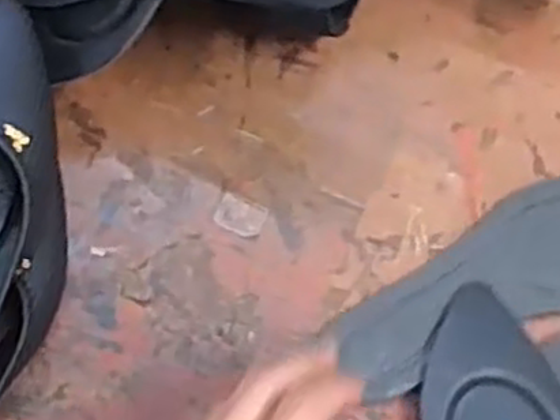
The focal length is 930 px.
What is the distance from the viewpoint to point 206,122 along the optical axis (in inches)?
21.52

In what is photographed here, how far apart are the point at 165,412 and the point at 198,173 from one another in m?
0.138

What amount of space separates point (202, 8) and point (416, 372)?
0.247 m

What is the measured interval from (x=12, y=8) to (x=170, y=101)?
12.5 cm

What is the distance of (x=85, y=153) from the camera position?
0.524 m

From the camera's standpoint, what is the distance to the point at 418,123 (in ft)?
1.883

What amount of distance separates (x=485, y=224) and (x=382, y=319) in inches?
3.36

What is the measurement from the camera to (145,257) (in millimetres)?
509

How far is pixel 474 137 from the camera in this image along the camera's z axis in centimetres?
57.6

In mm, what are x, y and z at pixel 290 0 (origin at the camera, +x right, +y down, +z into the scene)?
(4, -98, 450)

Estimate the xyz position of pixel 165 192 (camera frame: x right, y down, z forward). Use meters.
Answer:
(-0.065, -0.010, 0.527)

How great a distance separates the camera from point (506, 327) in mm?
528

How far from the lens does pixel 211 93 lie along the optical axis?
55.2cm

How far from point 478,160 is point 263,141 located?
0.412 feet

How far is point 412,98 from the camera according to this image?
579 millimetres

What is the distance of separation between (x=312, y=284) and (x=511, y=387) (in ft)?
0.373

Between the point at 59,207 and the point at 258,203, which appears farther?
the point at 258,203

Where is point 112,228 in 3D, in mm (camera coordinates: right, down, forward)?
(-93, 10, 511)

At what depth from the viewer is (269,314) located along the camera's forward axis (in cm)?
50.9
